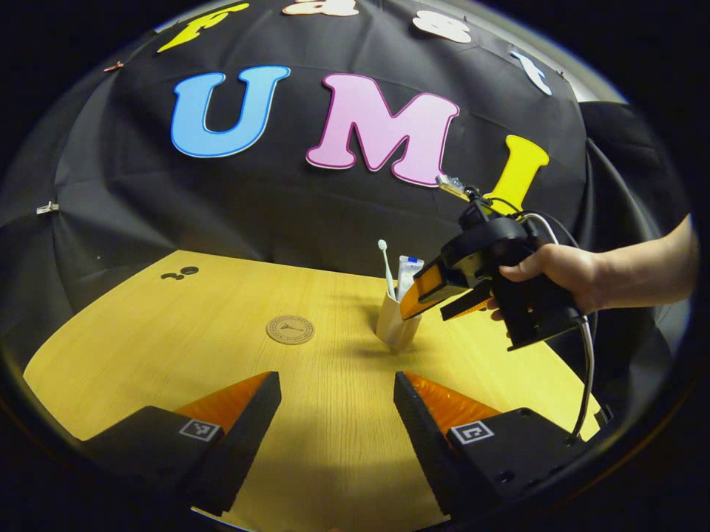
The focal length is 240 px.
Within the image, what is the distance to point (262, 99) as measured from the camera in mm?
387

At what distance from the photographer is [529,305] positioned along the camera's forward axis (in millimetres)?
172

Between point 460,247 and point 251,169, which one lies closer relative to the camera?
point 460,247

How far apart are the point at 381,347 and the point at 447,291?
215mm

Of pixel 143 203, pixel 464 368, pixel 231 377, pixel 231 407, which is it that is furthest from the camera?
pixel 143 203

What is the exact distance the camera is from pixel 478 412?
84mm

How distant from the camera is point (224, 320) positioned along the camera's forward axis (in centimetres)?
37.8

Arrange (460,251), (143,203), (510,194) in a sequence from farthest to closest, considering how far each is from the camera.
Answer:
(510,194) → (143,203) → (460,251)

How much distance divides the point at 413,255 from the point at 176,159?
72.2 cm

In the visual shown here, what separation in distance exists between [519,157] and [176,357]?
965 millimetres

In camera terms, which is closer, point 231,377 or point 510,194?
point 231,377

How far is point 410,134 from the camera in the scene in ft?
1.58

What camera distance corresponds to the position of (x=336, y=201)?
567 millimetres

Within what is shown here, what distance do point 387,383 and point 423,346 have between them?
130 mm

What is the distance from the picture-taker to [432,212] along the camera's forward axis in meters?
0.59

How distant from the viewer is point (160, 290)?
1.295 feet

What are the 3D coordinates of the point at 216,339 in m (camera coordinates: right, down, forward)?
(-0.228, 0.138, 0.325)

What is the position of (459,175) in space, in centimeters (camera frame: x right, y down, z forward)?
(28.3, -27.4, 54.7)

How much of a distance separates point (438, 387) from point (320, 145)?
21.76 inches

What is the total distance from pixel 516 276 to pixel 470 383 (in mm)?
250

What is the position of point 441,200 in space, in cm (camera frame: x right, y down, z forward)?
(23.1, -19.6, 57.5)

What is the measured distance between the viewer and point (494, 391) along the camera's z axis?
27.3 cm

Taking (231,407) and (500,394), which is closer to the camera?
(231,407)
